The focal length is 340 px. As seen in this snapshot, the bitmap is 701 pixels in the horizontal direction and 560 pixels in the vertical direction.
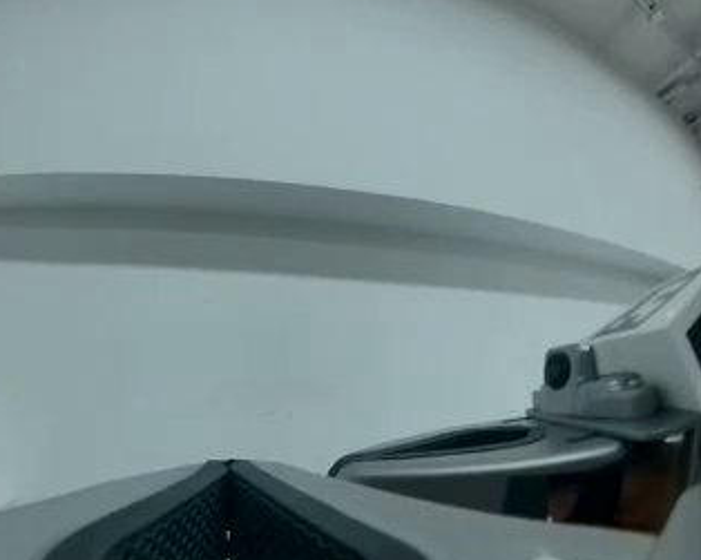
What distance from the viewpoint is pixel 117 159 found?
0.562 meters

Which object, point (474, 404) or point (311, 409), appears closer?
point (311, 409)

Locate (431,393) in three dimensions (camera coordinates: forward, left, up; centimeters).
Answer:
(86.2, -21.4, -28.3)

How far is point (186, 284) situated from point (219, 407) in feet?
0.951

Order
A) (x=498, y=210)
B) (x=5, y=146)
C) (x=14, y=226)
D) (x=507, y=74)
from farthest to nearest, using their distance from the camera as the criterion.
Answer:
(x=507, y=74)
(x=498, y=210)
(x=14, y=226)
(x=5, y=146)

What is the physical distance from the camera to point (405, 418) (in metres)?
0.815

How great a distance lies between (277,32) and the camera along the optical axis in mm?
841

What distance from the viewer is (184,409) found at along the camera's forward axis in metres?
0.620

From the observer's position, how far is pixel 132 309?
2.079ft

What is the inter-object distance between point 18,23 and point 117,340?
106.9cm

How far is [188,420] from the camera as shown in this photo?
61.7cm

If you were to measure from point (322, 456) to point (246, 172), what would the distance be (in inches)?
25.29

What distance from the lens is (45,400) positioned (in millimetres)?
495

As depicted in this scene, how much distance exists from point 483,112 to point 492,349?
692 millimetres

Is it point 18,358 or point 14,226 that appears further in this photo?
point 14,226

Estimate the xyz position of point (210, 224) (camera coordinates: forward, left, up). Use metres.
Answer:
(0.762, 0.330, 0.141)

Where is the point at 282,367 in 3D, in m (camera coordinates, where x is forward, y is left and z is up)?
(0.732, 0.146, -0.196)

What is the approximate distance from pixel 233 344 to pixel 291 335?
0.136m

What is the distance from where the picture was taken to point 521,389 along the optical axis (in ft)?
3.226

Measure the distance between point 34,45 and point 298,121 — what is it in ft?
2.619

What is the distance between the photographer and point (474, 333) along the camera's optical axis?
0.966m

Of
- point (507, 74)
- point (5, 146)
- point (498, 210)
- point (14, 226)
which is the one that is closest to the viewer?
point (5, 146)
